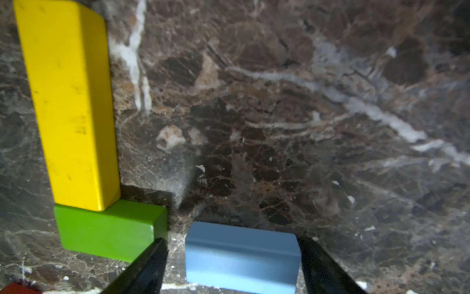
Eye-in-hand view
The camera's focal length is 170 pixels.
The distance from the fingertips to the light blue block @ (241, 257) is 1.7 cm.
